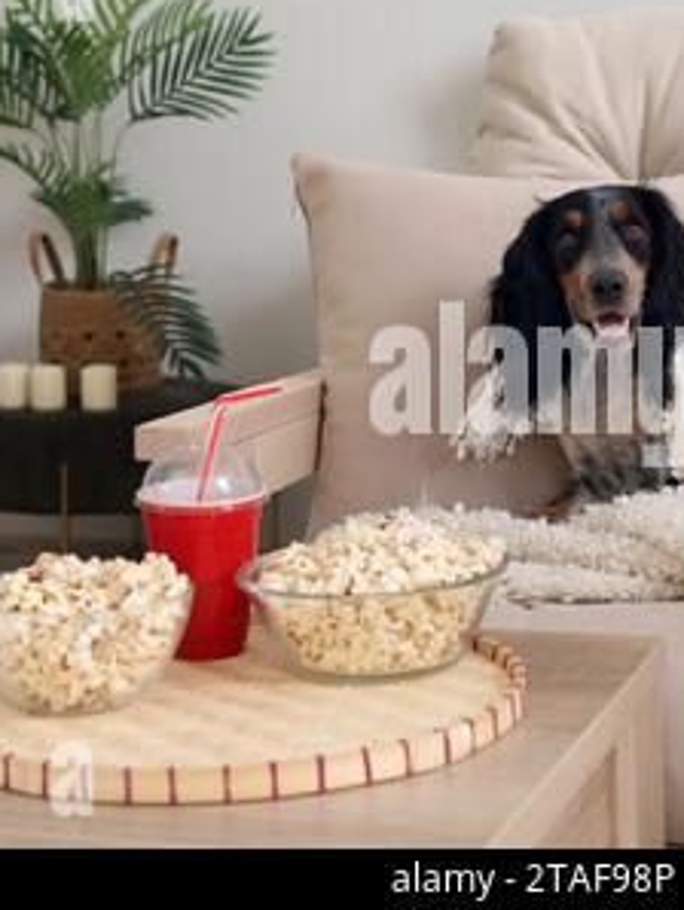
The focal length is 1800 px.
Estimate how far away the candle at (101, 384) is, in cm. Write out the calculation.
Endpoints: (98, 363), (98, 412)
Physical size ≈ 7.3 cm
Size in pixels = 412 - 363 = 49 px
Depth = focal length · physical size / size in pixels = 1800 · 7.3 / 49 = 268.2 cm
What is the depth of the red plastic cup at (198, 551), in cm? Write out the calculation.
Endpoints: (182, 453), (232, 657)
Physical size ≈ 15.1 cm
Size in pixels = √((232 - 182)² + (657 - 453)²) = 210 px
Depth = focal length · physical size / size in pixels = 1800 · 15.1 / 210 = 129.4 cm
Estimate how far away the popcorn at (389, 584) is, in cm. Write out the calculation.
Endpoints: (241, 587), (506, 550)
Physical size ≈ 18.1 cm
Size in pixels = √((506 - 241)² + (587 - 550)²) = 268 px
Depth = focal length · physical size / size in pixels = 1800 · 18.1 / 268 = 121.6 cm
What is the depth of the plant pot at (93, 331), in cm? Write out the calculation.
Endpoints: (38, 354), (158, 354)
Physical size ≈ 18.3 cm
Size in pixels = 158 - 38 = 120 px
Depth = focal length · physical size / size in pixels = 1800 · 18.3 / 120 = 274.5 cm
